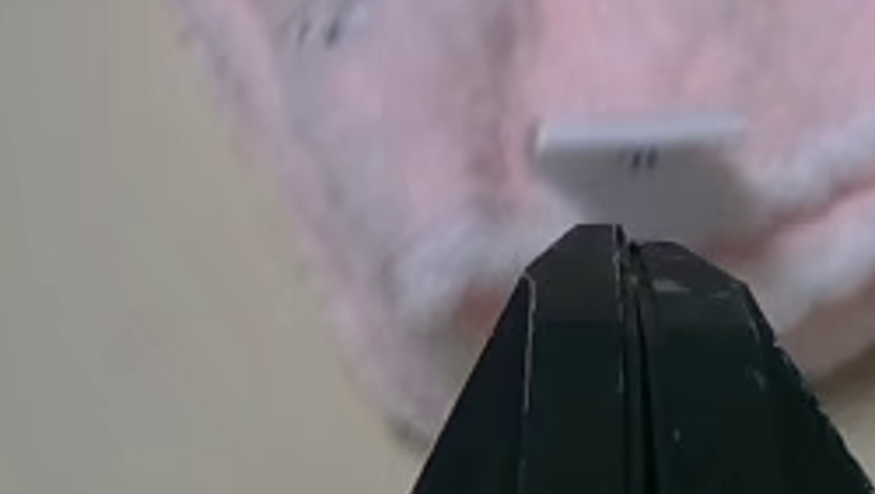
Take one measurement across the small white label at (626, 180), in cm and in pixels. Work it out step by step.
Physical size ≈ 2.6 cm
Edge pixels: (547, 180), (736, 180)
Apparent size = 736 - 547 = 189 px
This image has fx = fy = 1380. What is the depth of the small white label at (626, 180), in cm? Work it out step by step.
Distance = focal length · physical size / apparent size = 1380 · 2.6 / 189 = 19.0 cm
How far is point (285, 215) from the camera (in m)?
0.224
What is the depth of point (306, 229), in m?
0.210
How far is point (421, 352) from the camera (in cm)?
18.4
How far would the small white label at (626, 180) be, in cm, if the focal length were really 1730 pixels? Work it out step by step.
Distance = focal length · physical size / apparent size = 1730 · 2.6 / 189 = 23.8 cm
